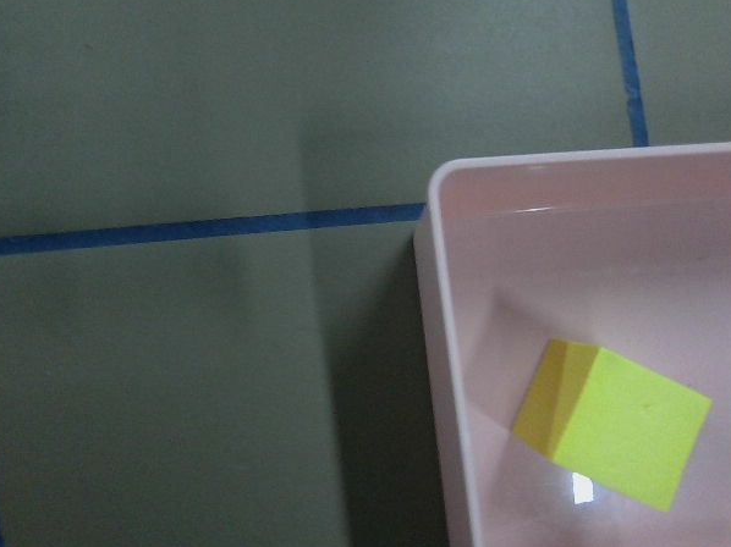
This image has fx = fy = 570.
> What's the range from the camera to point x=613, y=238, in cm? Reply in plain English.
The camera sees point x=613, y=238 at a depth of 34.4 cm.
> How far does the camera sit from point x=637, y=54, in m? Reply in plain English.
Point x=637, y=54 lies at roughly 0.355 m from the camera.
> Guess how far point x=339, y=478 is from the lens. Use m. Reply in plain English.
Measured from the camera, point x=339, y=478 is 0.325 m away.
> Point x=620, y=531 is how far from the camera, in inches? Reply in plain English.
The distance between the lens and point x=620, y=531 is 13.2 in.
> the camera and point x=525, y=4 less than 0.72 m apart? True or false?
true
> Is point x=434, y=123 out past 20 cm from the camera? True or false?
true
